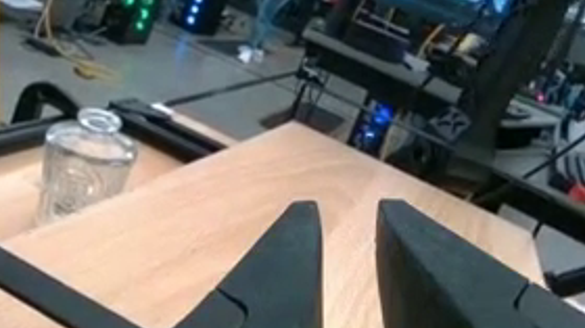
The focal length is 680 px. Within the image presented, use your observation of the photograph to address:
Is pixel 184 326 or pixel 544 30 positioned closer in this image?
pixel 184 326

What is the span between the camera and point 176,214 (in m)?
0.285

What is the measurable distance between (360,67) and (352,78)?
28mm

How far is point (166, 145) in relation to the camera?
792 millimetres

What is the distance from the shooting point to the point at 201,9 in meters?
4.987

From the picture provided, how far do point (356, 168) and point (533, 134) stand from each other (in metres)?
0.990

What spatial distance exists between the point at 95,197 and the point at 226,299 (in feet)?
1.535

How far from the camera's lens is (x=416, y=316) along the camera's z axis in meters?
0.086

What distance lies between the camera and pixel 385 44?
1377mm

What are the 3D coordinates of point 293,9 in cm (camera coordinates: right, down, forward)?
(0.6, -114.4, 491.9)

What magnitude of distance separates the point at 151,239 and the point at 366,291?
92 millimetres

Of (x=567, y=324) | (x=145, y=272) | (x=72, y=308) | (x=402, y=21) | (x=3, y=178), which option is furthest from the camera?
(x=402, y=21)

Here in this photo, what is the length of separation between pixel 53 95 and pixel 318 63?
71.9 centimetres

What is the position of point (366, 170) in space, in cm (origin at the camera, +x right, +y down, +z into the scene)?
(5.0, 0.3, 45.9)

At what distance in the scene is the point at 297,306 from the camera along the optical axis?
72 millimetres

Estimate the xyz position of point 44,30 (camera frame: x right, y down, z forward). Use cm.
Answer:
(-153.7, -83.1, 410.5)

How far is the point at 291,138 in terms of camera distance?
46.3 centimetres

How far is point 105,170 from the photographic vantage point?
0.509 m

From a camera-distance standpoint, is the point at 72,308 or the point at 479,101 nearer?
the point at 72,308

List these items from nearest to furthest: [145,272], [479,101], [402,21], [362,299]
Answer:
[145,272] → [362,299] → [479,101] → [402,21]

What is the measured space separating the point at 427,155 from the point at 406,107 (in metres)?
0.571

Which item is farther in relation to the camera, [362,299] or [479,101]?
[479,101]

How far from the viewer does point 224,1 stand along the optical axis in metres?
4.970
